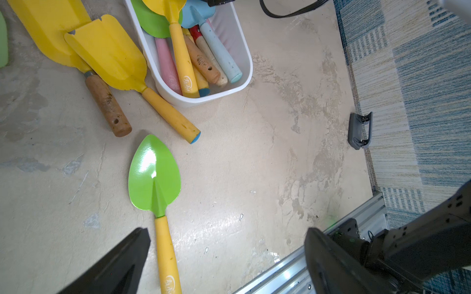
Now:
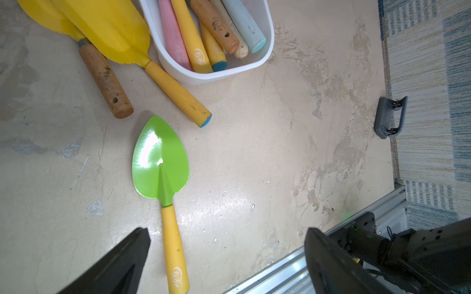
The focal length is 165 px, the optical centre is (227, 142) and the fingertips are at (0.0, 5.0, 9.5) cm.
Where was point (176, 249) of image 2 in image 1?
[169, 258]
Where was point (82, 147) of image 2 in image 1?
[82, 164]
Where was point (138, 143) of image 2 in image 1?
[134, 158]
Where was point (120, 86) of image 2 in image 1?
[120, 109]
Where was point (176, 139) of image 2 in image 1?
[169, 155]
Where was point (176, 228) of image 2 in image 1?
[169, 237]
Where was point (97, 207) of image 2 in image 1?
[94, 220]
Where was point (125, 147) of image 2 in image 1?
[122, 163]
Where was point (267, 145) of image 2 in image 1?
[252, 158]
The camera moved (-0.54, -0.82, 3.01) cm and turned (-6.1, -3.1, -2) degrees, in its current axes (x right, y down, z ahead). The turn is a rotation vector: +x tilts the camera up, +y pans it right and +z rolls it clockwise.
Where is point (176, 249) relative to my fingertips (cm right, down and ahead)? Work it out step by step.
Match in image 1: (169, 258)
Lens distortion: small
With the camera's turn undone = (169, 258) rotated by (6.1, 3.1, 2) degrees = (179, 230)
Disparity in y = 230 - 249 = -19 px
Pixels from centre = 230 - 142 = 88 px
Depth = (focal length * move down - pixels from centre * move ahead) / disparity = (165 * (-0.82) - 88 * 3.01) / (-19) = (-135.3 - 264.88) / (-19) = -400.18 / (-19) = 21.1 cm
Right of the camera: about -6.6 cm
Down from the camera: about 12.9 cm
Offset = (right, down, depth) - fingertips = (-6.6, 12.9, 21.1) - (0.0, 5.0, 9.5) = (-6.6, 7.9, 11.6) cm
Between the fingers? no
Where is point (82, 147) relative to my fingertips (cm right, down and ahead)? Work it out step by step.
Match in image 1: (82, 164)
Lens distortion: small
With the camera's turn undone = (82, 164) rotated by (6.1, 3.1, 2) degrees = (98, 141)
Disparity in x = 98 - 82 = 16 px
Pixels from centre = 98 - 227 = -129 px
Depth = (focal length * move right - pixels from centre * move ahead) / disparity = (165 * (-0.54) - (-129) * 3.01) / 16 = (-89.1 - (-388.29)) / 16 = 299.19 / 16 = 18.7 cm
Right of the camera = (x - centre x) * depth / focal length = (82 - 227) * 18.7 / 165 = -16.4 cm
Down from the camera = (y - centre y) * depth / focal length = (147 - 142) * 18.7 / 165 = 0.6 cm
Offset = (right, down, depth) - fingertips = (-16.4, 0.6, 18.7) - (0.0, 5.0, 9.5) = (-16.4, -4.4, 9.2) cm
Between the fingers? no
